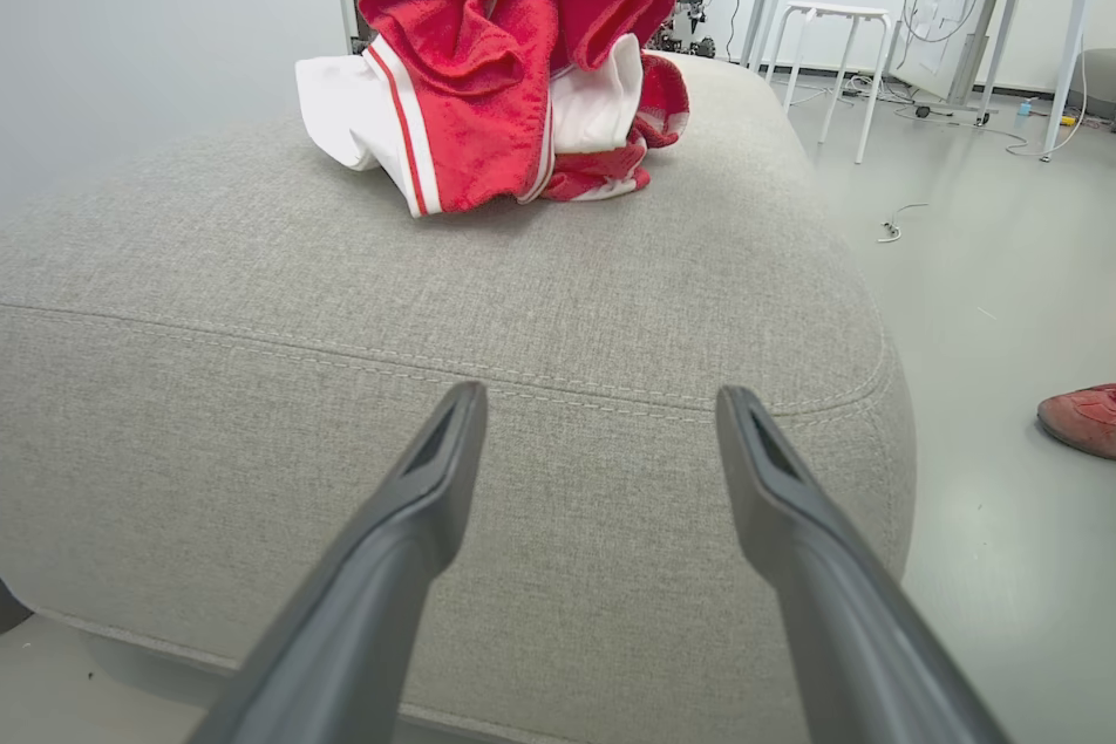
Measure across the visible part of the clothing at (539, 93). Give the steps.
Real size ≈ 23.3 cm
Edges: (299, 93), (687, 93)
Size in the image = 687 − 299 = 388 px
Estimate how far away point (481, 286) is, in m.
0.250
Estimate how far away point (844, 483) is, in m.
0.224
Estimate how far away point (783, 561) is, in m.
0.076
